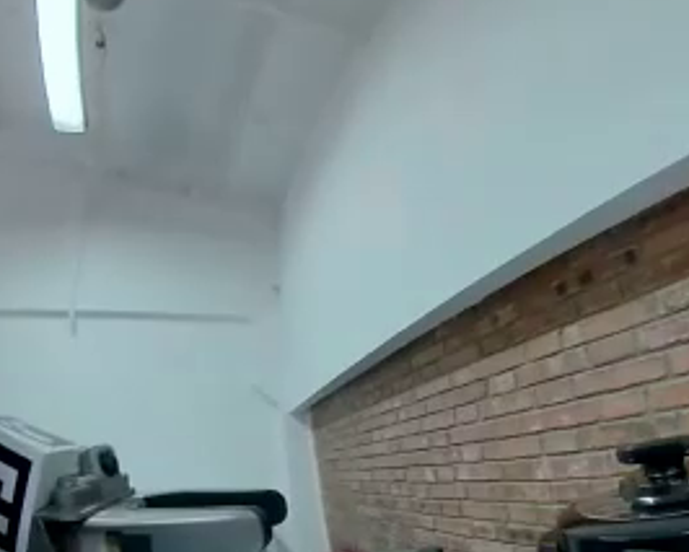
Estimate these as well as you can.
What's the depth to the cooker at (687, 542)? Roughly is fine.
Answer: Its depth is about 16 centimeters.
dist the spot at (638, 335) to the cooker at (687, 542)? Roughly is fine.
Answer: Estimated: 54 centimeters.
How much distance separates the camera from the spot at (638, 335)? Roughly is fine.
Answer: I'd estimate 58 centimeters.
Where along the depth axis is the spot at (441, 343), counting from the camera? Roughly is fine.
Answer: 126 centimeters.
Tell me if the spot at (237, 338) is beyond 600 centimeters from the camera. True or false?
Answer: False
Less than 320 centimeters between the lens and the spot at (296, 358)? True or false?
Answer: True
